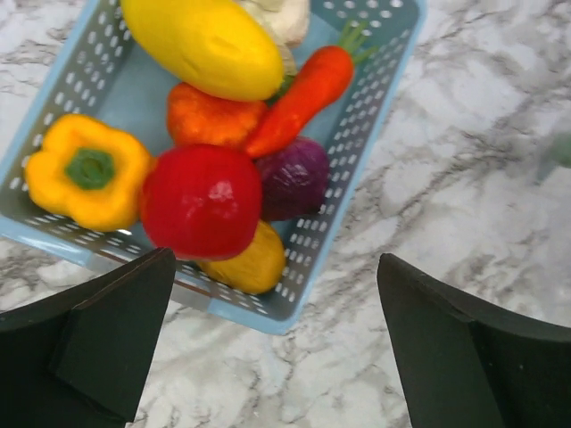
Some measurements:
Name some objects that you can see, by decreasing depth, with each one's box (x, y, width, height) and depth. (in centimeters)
- orange carrot: [244, 23, 128, 135]; 27.7 cm
- yellow bell pepper: [197, 220, 89, 74]; 27.3 cm
- purple onion: [256, 136, 73, 85]; 25.9 cm
- blue plastic basket: [0, 0, 426, 334]; 25.3 cm
- orange carrot: [167, 83, 100, 66]; 24.9 cm
- yellow bell pepper: [25, 114, 128, 118]; 21.5 cm
- yellow squash: [121, 0, 163, 101]; 20.5 cm
- red tomato: [140, 144, 121, 116]; 19.6 cm

